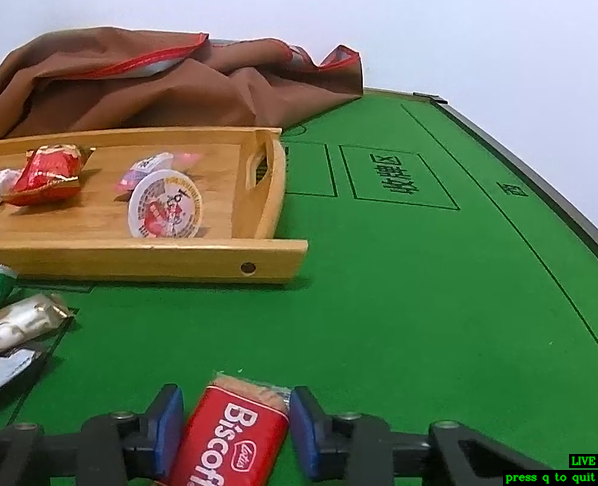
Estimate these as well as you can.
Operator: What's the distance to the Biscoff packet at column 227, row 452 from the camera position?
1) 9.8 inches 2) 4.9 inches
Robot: 2)
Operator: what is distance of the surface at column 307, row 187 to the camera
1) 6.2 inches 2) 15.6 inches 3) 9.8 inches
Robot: 2)
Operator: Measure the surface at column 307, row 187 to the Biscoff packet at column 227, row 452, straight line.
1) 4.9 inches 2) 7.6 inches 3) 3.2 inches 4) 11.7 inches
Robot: 4)
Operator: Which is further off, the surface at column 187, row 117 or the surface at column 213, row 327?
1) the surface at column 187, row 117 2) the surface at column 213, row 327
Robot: 1)
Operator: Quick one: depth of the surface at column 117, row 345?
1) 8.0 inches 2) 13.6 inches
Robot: 1)
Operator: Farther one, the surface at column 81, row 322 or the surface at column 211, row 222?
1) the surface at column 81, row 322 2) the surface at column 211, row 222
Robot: 2)
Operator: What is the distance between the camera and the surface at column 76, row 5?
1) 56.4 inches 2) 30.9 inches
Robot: 2)
